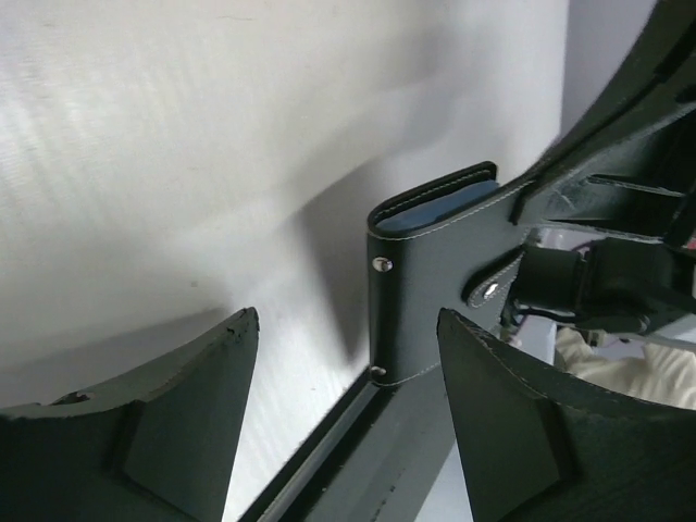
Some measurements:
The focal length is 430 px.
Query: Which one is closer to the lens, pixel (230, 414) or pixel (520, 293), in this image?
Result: pixel (230, 414)
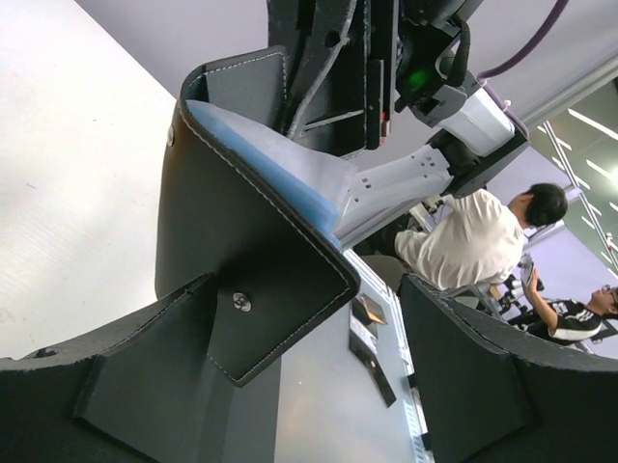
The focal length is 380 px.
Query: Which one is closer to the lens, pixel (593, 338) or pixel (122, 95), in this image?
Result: pixel (122, 95)
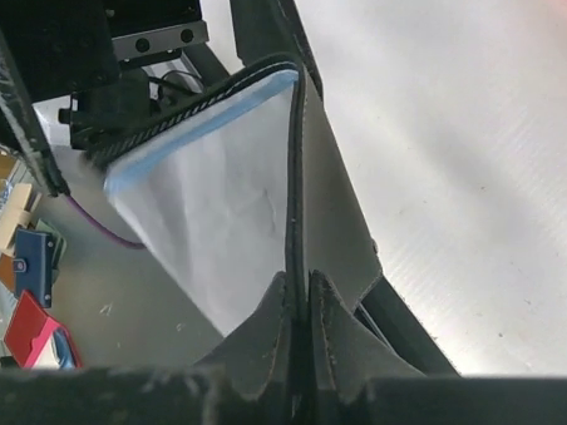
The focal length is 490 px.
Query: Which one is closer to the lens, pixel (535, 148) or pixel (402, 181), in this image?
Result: pixel (535, 148)
